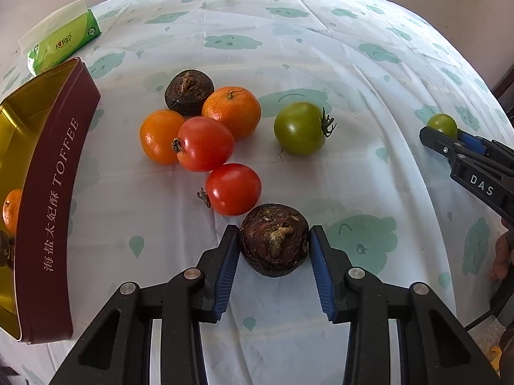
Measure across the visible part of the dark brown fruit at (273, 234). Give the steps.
Real span: about 3.9 cm
Opposite edges: (272, 277), (275, 203)
Apparent span = sqrt((275 - 272)^2 + (277 - 203)^2) = 74 px
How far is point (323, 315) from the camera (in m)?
0.11
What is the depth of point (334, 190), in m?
0.15
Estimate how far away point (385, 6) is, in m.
0.42
